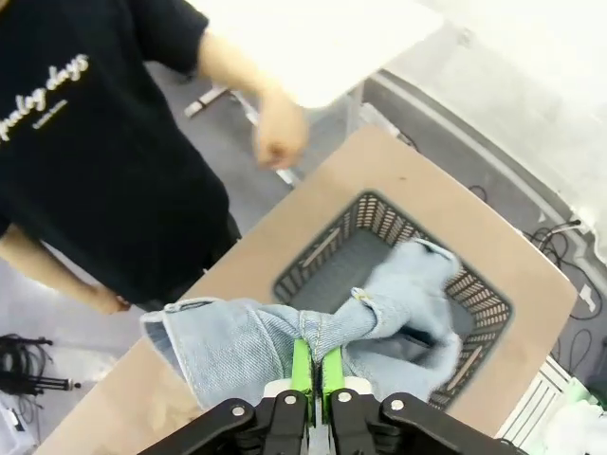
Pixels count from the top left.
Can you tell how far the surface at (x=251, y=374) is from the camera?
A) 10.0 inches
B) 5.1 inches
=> B) 5.1 inches
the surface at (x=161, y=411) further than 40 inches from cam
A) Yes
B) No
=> B) No
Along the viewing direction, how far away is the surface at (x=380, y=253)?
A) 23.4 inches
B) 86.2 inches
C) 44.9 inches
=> A) 23.4 inches
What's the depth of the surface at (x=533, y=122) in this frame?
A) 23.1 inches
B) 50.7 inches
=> B) 50.7 inches
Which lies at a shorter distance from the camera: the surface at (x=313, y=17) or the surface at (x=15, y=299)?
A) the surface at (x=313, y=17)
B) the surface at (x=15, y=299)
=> A) the surface at (x=313, y=17)
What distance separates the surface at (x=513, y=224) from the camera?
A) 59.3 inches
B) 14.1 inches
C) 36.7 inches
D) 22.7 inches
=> A) 59.3 inches
